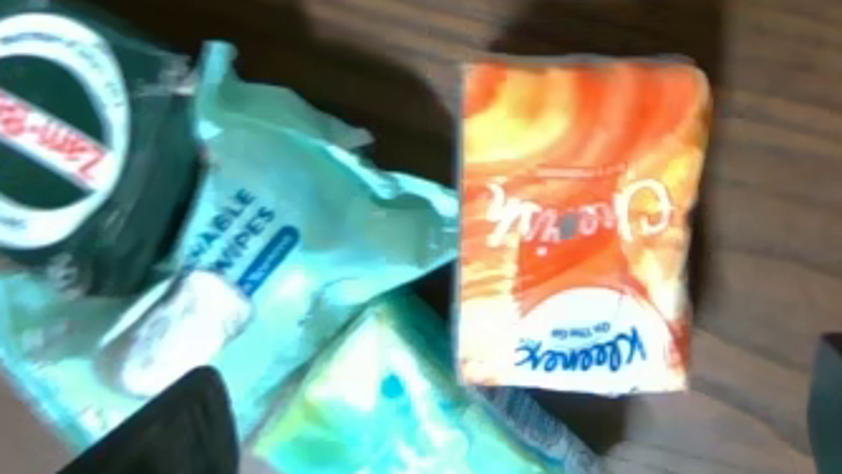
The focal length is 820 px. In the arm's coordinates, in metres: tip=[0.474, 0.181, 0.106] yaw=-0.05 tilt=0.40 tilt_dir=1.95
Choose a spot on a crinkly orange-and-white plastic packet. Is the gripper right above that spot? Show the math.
Crinkly orange-and-white plastic packet: pixel (583, 127)
Spot straight below the gripper: (565, 265)
Error right in the picture ≈ 0.004 m
Error up in the picture ≈ 0.029 m
Picture right, in the arm's axes = (cos(yaw), sin(yaw)) = (cos(-0.05), sin(-0.05)) = (0.999, -0.050)
Picture up, in the arm's axes = (-sin(yaw), cos(yaw)) = (0.050, 0.999)
Move = error right × picture right + error up × picture up = 0.004 × (0.999, -0.050) + 0.029 × (0.050, 0.999) = (0.005, 0.029) m
Goal = tip + move = (0.474, 0.181) + (0.005, 0.029) = (0.479, 0.210) m
Distance to move = √(0.005² + 0.029²) = 0.029 m
Lined up (within 0.02 m)? 0.029 ≥ 0.02, so no
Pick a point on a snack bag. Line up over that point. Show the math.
Snack bag: pixel (313, 230)
Spot straight below the gripper: (565, 265)
Error right in the picture ≈ -0.054 m
Error up in the picture ≈ 0.005 m
Picture right, in the arm's axes = (cos(yaw), sin(yaw)) = (cos(-0.05), sin(-0.05)) = (0.999, -0.050)
Picture up, in the arm's axes = (-sin(yaw), cos(yaw)) = (0.050, 0.999)
Move = error right × picture right + error up × picture up = -0.054 × (0.999, -0.050) + 0.005 × (0.050, 0.999) = (-0.054, 0.008) m
Goal = tip + move = (0.474, 0.181) + (-0.054, 0.008) = (0.420, 0.189) m
Distance to move = √((-0.054)² + 0.008²) = 0.055 m
Lined up to begin with (within 0.02 m)? 0.055 ≥ 0.02, so no
